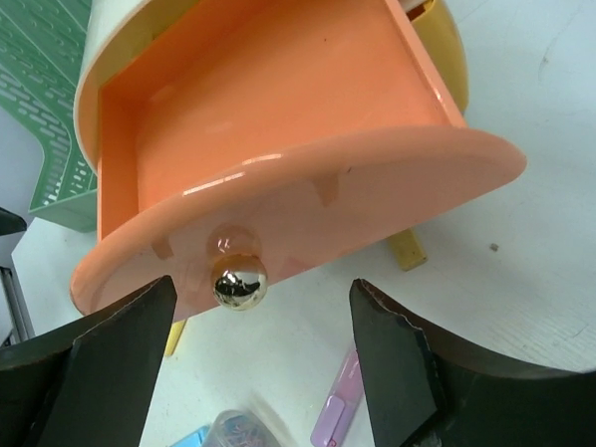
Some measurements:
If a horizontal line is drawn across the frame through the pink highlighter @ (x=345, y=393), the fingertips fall above it.
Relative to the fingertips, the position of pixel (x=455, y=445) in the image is lower.
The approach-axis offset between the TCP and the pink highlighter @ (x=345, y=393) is 21mm.
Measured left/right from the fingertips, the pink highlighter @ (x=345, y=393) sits 59mm to the right.
